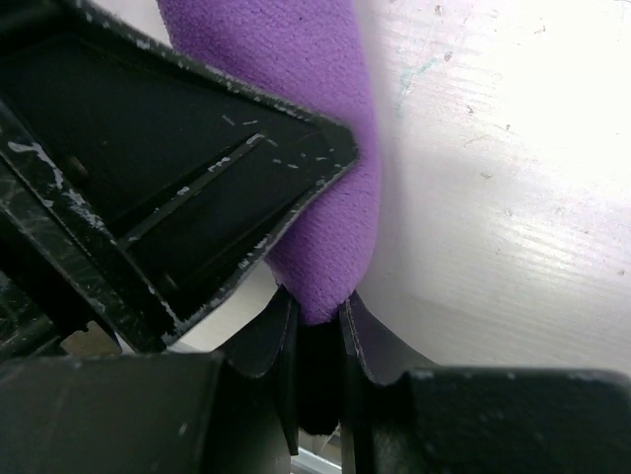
<question>Where along the depth axis is the surface at x=119, y=161, counting from the camera in centimeters? Round it.</question>
<answer>8 centimetres</answer>
<question>At what distance from the camera does the surface at x=504, y=276 appear in centimeters? Round it.</question>
<answer>15 centimetres</answer>
<question>Can you estimate how far the surface at x=595, y=250 is from the surface at x=262, y=188 in centimeters? Round it.</question>
<answer>12 centimetres</answer>
